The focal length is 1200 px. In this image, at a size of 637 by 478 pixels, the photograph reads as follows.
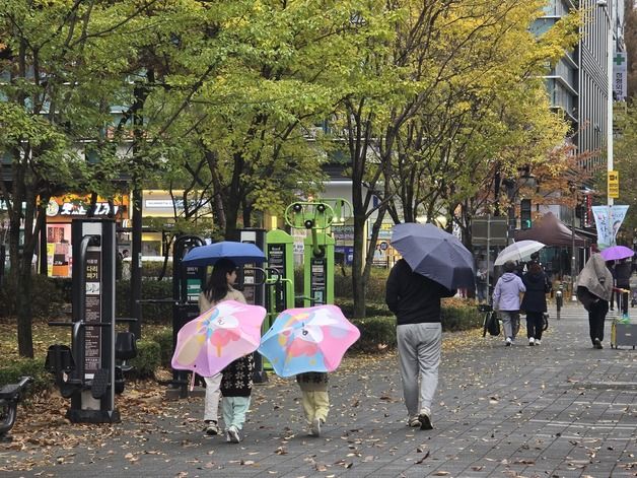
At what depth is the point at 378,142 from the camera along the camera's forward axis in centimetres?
2523

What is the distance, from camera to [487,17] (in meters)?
23.8

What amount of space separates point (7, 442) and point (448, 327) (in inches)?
774

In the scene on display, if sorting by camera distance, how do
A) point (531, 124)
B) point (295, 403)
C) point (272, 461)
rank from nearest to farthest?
point (272, 461), point (295, 403), point (531, 124)

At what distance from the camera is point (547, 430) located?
10.8 m

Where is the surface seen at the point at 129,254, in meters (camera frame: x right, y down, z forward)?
(-6.67, 0.54, 42.12)

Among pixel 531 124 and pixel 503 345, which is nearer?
pixel 503 345

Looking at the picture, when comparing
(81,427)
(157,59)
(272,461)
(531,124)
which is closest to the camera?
(272,461)

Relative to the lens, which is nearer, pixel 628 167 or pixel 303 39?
pixel 303 39

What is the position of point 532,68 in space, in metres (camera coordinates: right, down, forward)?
(4.39, -3.51, 24.59)

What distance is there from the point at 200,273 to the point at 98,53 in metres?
2.87

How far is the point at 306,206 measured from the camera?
915 inches

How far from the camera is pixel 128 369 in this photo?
1215 centimetres

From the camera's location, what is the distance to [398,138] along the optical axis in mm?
26453

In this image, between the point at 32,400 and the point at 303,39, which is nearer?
the point at 32,400

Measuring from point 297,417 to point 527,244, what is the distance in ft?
62.2

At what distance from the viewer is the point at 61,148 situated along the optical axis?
1249cm

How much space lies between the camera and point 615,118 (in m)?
78.5

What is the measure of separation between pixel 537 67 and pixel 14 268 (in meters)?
12.8

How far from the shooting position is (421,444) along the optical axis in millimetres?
9914

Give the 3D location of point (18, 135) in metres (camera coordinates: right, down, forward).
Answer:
(-3.01, -1.04, 12.01)

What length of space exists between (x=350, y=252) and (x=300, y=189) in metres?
23.1

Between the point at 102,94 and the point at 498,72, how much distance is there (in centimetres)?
1064
